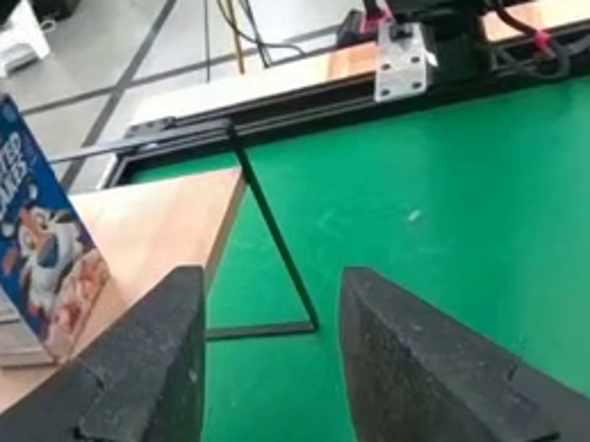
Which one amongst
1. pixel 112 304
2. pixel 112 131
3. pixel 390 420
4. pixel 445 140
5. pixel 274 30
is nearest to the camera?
pixel 390 420

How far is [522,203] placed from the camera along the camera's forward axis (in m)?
0.58

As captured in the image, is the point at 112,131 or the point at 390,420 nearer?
the point at 390,420

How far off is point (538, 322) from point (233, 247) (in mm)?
264

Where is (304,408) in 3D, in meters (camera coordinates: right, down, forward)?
(0.004, 0.121, 0.493)

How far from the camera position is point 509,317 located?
503 mm

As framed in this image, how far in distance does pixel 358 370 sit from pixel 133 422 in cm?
4.1

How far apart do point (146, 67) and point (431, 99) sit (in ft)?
8.88

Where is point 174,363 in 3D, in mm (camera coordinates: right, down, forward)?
(-12, 14, 75)

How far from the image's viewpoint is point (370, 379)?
9.4cm

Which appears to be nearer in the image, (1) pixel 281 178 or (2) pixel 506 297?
(2) pixel 506 297

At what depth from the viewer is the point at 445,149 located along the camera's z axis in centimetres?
66.6

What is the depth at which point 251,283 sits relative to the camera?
606mm

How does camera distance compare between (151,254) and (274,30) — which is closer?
(151,254)

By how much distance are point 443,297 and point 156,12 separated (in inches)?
139.24

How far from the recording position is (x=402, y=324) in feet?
0.29

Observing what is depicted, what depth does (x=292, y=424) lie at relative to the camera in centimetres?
48.6

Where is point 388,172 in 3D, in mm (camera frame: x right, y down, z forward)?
(80, -44, 665)

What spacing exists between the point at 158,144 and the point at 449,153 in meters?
0.32

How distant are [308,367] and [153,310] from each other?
440 mm

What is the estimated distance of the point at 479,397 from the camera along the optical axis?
0.07 metres

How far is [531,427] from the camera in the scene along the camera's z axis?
6.5cm

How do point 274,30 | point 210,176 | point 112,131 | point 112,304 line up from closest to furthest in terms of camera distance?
point 112,304 < point 210,176 < point 112,131 < point 274,30
